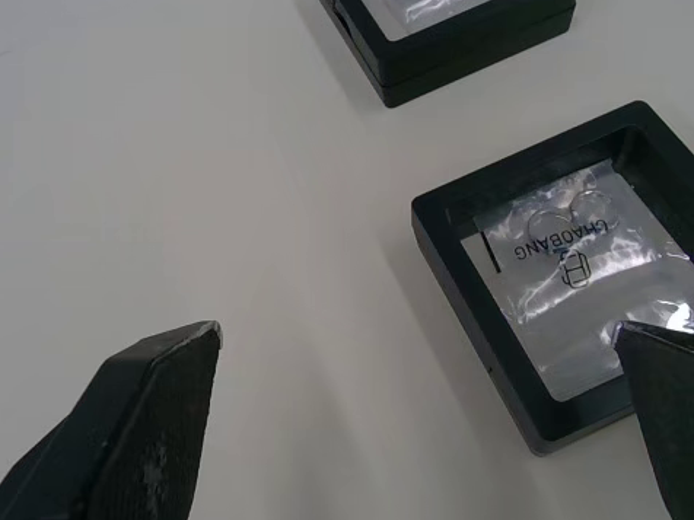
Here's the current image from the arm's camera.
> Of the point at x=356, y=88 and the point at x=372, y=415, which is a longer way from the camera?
The point at x=356, y=88
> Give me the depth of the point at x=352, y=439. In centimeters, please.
Approximately 14.5 centimetres
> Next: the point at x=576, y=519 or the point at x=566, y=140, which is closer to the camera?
The point at x=576, y=519
